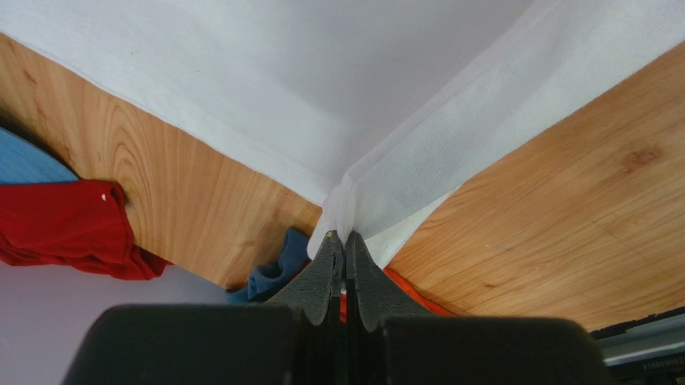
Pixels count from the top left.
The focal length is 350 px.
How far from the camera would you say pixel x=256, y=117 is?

20.3 centimeters

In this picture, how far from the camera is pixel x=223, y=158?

23.6 centimeters

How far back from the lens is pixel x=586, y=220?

19.1 centimeters

